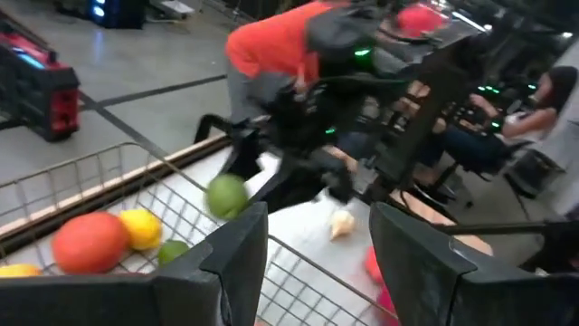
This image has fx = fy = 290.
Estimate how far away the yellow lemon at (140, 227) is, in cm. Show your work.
Physical span ~ 5.5 cm
Endpoints: (140, 209), (140, 249)
Apparent span = 249 - 209 = 40 px
Distance = focal length * physical span / apparent span = 290 * 5.5 / 40 = 39.9 cm
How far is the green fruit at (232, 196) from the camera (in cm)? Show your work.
Physical span ~ 4.3 cm
Endpoints: (205, 196), (248, 196)
Apparent span = 248 - 205 = 43 px
Distance = focal length * physical span / apparent span = 290 * 4.3 / 43 = 29.0 cm
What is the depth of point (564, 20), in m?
3.771
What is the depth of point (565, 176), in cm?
387.2
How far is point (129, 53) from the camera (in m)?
2.717
